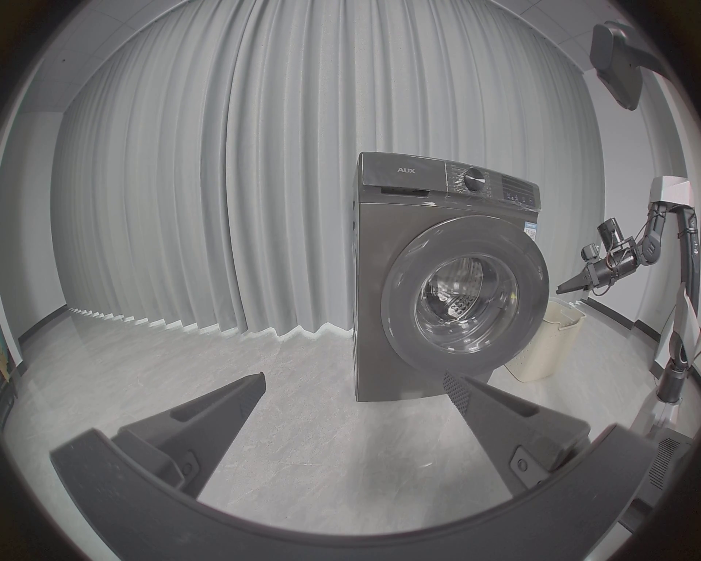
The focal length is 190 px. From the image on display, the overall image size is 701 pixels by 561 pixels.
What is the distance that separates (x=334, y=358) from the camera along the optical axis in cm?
93.2

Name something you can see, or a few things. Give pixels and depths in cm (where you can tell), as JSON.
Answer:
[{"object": "basket", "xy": [547, 347]}, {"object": "machine", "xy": [393, 293], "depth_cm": 47.6}]

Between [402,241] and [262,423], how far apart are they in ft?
2.574

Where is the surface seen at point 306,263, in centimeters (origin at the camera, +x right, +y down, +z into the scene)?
(-22.3, -8.7, 98.8)

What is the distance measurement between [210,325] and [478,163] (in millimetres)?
1953

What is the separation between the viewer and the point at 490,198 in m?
0.409

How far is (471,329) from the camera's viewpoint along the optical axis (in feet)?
1.835

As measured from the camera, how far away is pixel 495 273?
497mm

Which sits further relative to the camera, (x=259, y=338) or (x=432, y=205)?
(x=259, y=338)

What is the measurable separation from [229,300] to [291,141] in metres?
0.950

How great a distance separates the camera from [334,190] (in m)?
0.886

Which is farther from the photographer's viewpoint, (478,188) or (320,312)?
(320,312)

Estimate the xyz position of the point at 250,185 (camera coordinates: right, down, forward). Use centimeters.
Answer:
(-50.8, -49.1, 85.7)

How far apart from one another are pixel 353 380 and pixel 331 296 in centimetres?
47.9

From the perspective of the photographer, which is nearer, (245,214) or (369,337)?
(369,337)

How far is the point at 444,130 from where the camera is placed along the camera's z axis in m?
0.777

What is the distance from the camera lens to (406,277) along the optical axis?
47.3 cm

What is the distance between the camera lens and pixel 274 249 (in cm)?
95.8
